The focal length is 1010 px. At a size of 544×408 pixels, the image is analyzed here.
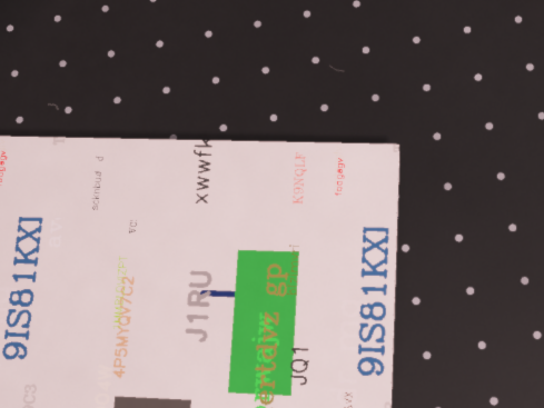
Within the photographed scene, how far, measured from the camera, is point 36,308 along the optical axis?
1.600 ft

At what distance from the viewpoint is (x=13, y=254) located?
496 millimetres

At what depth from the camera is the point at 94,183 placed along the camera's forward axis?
49.8 cm

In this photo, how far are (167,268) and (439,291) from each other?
130 mm

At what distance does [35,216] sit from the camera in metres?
0.499

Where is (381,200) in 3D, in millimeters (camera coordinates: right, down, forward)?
(52, -2, 476)

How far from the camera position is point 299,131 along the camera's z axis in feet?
1.650

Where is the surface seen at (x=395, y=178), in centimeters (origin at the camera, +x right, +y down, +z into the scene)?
(5.9, -1.2, 47.7)

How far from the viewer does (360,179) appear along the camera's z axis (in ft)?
1.574

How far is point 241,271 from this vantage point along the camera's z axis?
1.567 feet

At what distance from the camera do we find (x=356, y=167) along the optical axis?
48.1 centimetres

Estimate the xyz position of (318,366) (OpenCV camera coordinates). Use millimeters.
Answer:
(21, 74, 462)

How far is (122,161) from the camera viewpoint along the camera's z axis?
499 mm
